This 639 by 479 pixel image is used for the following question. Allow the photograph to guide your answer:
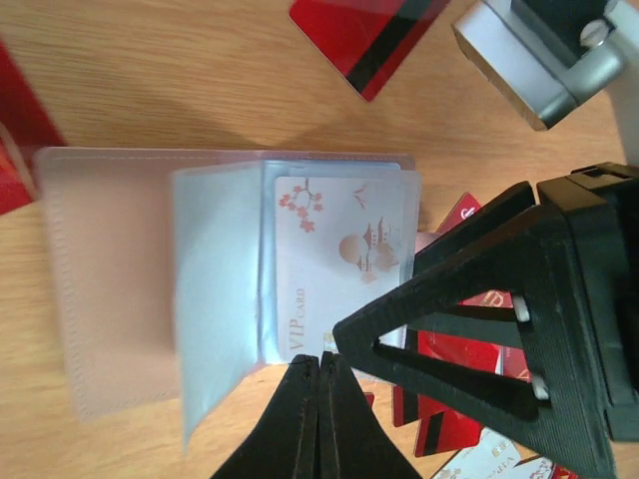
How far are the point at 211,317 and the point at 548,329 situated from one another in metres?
0.102

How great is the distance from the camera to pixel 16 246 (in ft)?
0.472

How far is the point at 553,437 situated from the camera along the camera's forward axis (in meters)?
0.097

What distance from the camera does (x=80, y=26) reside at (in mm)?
135

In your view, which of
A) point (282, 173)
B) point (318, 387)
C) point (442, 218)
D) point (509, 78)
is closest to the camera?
point (318, 387)

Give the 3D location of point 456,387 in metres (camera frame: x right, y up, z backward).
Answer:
(0.041, -0.045, -0.115)

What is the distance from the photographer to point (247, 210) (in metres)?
0.154

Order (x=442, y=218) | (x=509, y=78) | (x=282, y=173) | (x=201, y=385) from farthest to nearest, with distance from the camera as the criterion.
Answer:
(x=442, y=218) → (x=282, y=173) → (x=201, y=385) → (x=509, y=78)

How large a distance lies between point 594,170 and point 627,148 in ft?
0.574

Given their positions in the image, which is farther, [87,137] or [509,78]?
[87,137]

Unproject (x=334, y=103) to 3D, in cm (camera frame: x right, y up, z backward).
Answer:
(0.8, 6.0, -17.7)

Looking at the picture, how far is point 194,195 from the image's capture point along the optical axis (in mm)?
114

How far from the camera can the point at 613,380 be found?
86 millimetres

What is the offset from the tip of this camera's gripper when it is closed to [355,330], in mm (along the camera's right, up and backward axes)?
(12, 3, -34)

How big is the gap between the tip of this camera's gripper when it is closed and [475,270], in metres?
0.047

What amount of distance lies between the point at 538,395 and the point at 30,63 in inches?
7.34

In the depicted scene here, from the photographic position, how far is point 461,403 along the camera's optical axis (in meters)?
0.114

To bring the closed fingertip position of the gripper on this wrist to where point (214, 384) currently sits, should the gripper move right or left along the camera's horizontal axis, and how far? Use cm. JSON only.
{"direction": "left", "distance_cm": 3.9}

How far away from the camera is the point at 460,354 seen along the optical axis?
0.245 meters

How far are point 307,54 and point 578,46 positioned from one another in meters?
0.105

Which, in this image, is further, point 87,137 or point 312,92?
point 312,92

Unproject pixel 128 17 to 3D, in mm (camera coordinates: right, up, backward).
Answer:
(-68, 79, -140)

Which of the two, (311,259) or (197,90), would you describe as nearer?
(197,90)

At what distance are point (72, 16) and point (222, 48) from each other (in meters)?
0.051

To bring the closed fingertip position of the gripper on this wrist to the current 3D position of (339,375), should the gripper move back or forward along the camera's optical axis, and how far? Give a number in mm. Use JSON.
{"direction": "back", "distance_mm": 17}

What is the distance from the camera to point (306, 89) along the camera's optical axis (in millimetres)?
170

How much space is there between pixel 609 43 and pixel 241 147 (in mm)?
126
